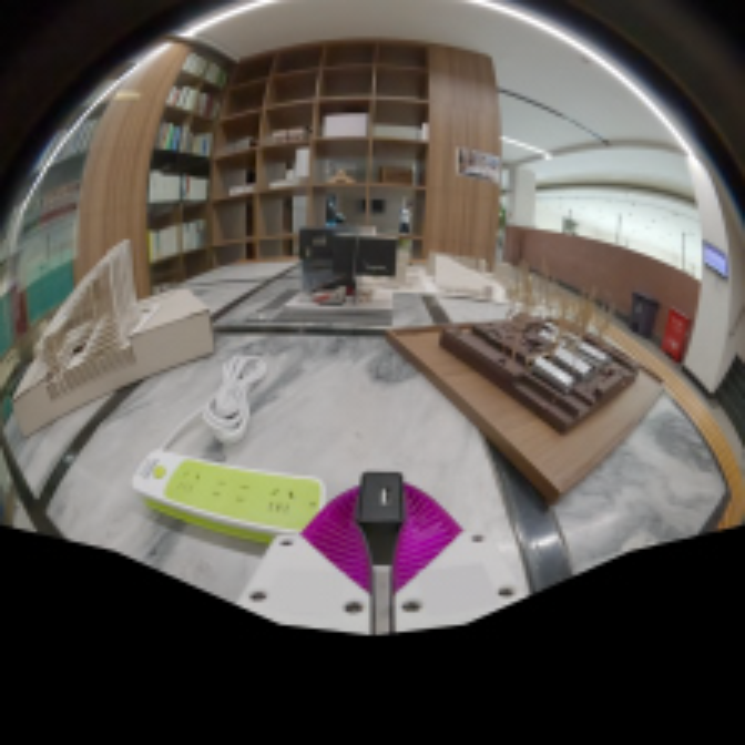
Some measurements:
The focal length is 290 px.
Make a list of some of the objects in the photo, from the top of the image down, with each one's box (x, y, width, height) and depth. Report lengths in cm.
- white architectural model: [429, 253, 77, 50]; 107.4 cm
- brown architectural model: [439, 266, 200, 166]; 44.5 cm
- wooden board: [386, 326, 276, 176]; 28.0 cm
- green white power strip: [133, 449, 193, 93]; 20.3 cm

